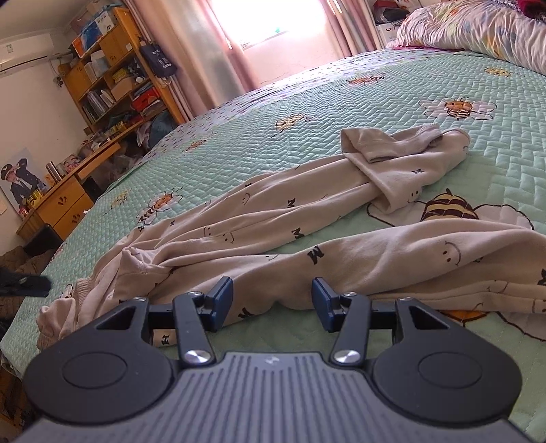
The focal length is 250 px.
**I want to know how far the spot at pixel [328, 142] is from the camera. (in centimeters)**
38.0 cm

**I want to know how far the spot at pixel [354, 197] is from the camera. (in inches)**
8.6 in

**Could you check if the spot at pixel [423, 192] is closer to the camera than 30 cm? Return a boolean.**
true

